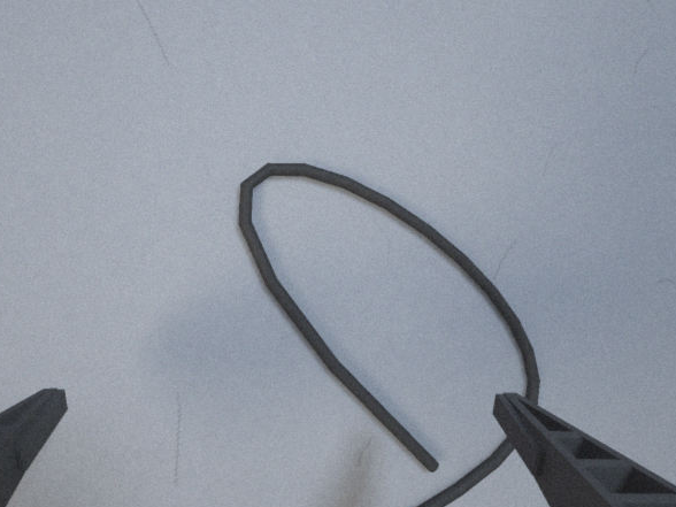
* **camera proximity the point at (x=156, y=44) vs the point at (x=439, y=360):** the point at (x=156, y=44)
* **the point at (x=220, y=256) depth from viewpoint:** 148 mm
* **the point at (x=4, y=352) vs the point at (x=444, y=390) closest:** the point at (x=4, y=352)
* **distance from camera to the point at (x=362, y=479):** 162 mm
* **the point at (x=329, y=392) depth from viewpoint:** 160 mm
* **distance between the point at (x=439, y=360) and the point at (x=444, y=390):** 11 mm
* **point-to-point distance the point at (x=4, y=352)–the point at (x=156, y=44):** 102 mm
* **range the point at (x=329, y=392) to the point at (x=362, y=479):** 31 mm
